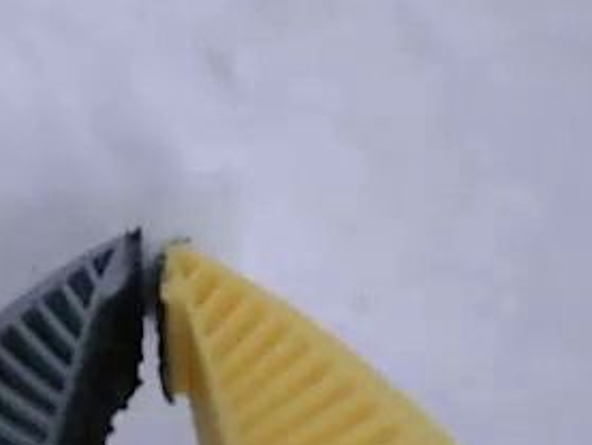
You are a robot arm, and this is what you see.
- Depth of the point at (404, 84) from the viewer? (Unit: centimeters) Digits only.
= 12.5
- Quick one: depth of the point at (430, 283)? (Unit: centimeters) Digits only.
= 13.8
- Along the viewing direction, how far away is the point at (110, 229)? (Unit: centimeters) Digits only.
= 13.3
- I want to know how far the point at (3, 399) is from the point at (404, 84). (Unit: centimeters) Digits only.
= 6.3
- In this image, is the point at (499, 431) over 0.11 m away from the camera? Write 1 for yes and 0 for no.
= 1
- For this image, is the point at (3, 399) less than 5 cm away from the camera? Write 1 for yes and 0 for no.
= 0
